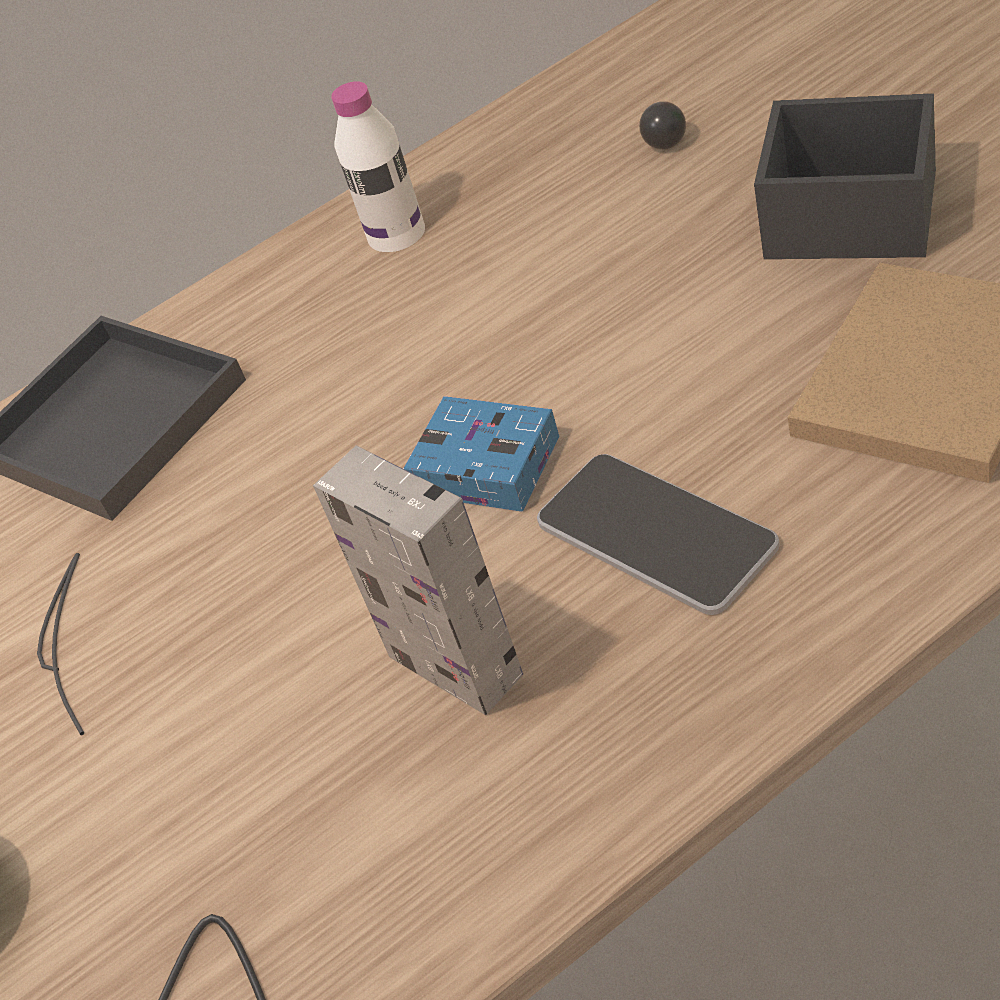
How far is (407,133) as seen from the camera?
2.88 m

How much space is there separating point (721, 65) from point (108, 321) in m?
0.59

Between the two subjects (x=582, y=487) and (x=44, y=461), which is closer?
(x=582, y=487)

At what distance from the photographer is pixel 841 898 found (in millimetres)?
1686

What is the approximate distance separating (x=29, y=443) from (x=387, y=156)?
1.213ft

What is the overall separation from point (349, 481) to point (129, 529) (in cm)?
32.7

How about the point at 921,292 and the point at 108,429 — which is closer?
the point at 921,292

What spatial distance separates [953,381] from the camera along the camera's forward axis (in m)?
1.07

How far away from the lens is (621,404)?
1158 mm

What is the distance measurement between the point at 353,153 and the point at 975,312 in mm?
503

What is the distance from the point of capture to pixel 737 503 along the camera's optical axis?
1.07 meters

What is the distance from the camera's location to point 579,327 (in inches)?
48.28

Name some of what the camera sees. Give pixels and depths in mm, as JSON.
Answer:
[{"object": "bin", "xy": [847, 201], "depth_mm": 1173}, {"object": "tray", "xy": [111, 414], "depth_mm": 1276}]

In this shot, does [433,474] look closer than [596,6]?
Yes

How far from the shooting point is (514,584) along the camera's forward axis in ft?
3.49

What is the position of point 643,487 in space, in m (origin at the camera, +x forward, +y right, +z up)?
(1.086, 0.098, 0.009)

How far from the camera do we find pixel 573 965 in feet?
5.58

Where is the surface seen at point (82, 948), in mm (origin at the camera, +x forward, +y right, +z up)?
(943, -248, -267)
